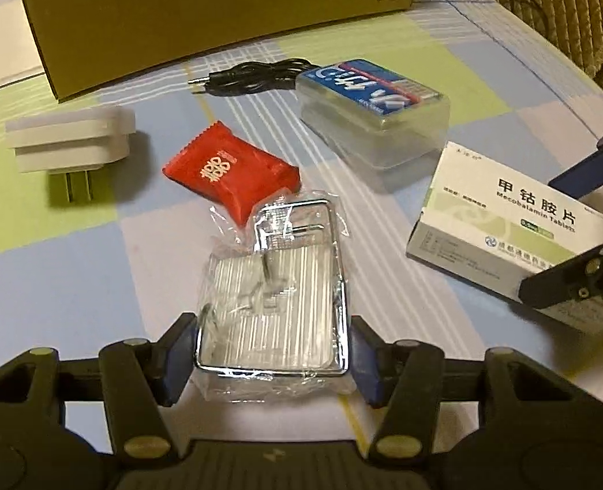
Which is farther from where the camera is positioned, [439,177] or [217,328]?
[439,177]

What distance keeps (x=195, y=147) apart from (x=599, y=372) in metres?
0.260

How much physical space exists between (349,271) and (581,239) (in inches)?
4.90

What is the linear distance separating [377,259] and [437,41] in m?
0.244

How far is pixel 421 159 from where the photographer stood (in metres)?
0.253

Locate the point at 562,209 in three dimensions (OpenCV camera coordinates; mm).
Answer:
(139, -17, 195)

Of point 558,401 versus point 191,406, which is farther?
point 191,406

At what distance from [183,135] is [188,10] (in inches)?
3.67

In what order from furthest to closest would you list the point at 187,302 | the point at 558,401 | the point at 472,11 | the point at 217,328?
the point at 472,11 → the point at 187,302 → the point at 217,328 → the point at 558,401

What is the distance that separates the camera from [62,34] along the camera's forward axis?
0.202 meters

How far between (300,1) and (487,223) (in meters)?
0.224

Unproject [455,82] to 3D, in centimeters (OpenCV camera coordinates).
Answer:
(12.3, -12.7, 30.6)

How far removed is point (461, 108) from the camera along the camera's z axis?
28.9cm

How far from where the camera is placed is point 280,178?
21.7 centimetres

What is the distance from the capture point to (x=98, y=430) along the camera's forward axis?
0.152 meters

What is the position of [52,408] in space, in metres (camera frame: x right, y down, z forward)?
(-0.047, 0.032, 0.067)

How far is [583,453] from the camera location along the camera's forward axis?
5.2 cm

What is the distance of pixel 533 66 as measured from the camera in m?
0.339

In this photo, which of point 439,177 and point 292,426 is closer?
point 292,426

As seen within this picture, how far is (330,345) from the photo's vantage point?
143 millimetres

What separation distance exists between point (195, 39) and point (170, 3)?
0.039 m

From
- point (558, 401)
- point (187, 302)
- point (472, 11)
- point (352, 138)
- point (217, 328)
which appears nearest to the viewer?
point (558, 401)

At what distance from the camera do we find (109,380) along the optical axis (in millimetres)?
80
